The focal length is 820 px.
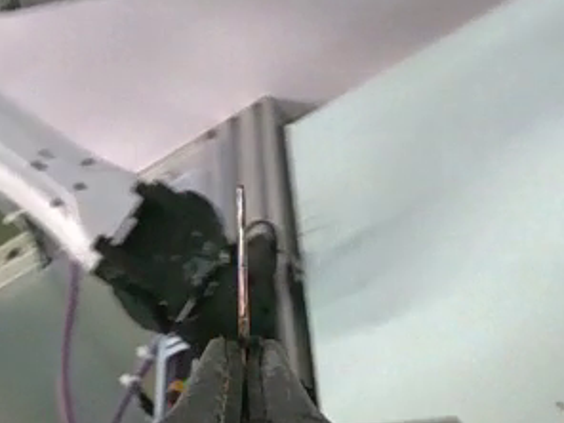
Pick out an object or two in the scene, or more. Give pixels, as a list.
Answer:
- key (242,265)

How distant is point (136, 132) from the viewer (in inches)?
35.06

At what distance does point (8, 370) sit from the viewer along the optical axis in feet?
2.646

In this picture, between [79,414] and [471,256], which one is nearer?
[471,256]

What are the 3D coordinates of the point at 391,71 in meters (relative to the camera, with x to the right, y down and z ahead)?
(0.100, -0.127, 0.765)

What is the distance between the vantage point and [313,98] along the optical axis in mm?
874

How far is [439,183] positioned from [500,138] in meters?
0.056

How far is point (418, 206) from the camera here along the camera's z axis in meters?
0.625

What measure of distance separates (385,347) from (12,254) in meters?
0.577

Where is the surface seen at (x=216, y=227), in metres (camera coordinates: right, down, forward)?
(-0.047, 0.012, 0.577)

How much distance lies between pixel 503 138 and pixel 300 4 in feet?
0.905

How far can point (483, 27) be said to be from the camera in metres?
0.732

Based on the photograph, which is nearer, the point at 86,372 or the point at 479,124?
the point at 479,124

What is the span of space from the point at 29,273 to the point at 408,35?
48.8cm

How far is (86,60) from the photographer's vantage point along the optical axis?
83.2cm

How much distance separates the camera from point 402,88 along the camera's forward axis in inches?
29.12

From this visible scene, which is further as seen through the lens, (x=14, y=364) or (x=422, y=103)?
(x=14, y=364)

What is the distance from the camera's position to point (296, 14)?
2.661 ft
